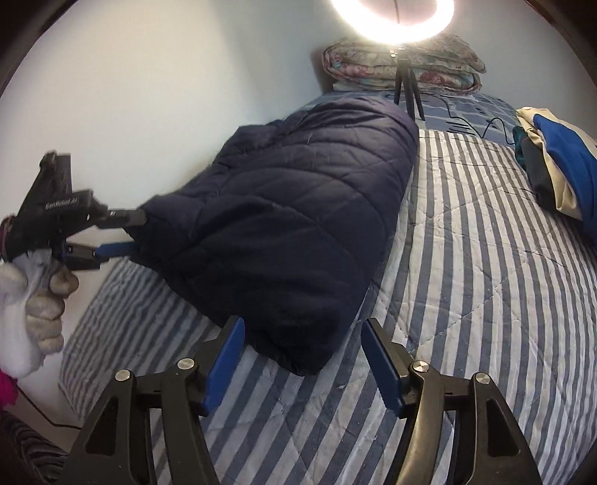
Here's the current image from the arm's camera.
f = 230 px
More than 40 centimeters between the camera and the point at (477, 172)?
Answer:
No.
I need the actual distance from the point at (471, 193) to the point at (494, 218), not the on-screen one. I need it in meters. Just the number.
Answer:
0.047
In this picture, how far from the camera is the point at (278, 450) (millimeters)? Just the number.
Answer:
122
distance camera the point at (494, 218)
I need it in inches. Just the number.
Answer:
7.6
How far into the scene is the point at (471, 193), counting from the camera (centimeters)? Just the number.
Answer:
22.4
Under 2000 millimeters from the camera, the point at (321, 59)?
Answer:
Yes.
